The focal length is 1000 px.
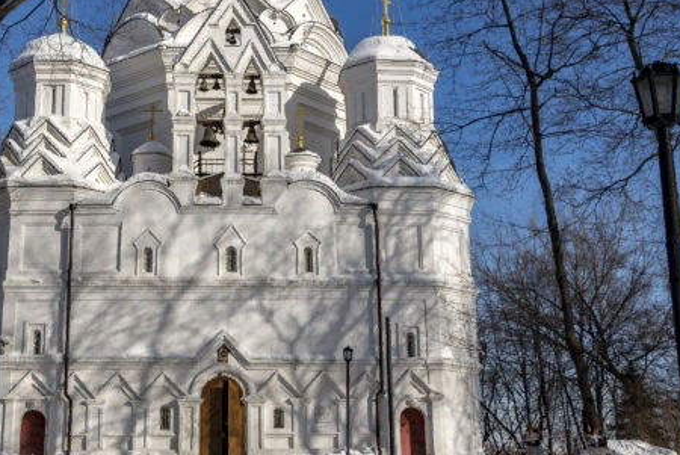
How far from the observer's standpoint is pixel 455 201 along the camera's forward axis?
32.3 m

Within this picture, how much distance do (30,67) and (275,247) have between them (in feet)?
34.7

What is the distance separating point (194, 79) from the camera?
105ft

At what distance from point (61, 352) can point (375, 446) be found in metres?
9.52

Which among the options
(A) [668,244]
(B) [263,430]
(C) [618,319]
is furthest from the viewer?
(C) [618,319]

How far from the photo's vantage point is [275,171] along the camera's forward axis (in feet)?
102

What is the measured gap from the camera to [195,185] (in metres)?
30.9

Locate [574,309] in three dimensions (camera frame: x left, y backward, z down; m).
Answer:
(-8.29, -37.19, 2.89)

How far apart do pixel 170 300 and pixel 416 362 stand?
7.57m

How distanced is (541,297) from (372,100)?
29.9ft

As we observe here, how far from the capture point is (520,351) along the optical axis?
1956 inches

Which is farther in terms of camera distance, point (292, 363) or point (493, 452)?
point (493, 452)

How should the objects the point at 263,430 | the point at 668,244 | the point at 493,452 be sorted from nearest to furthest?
the point at 668,244, the point at 263,430, the point at 493,452

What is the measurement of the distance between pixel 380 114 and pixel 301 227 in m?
5.19

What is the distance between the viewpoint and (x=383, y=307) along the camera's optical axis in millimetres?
30489

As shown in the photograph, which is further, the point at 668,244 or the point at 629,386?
the point at 629,386

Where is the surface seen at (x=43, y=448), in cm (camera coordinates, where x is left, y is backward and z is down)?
(863, -2854, 643)

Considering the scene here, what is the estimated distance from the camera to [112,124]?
36400mm

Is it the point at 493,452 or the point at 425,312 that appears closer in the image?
the point at 425,312

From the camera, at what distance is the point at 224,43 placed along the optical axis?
107 feet

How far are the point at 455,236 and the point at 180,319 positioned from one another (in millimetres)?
9089

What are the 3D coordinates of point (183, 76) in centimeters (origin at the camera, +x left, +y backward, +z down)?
(508, -3205, -491)

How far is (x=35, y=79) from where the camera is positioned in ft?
107
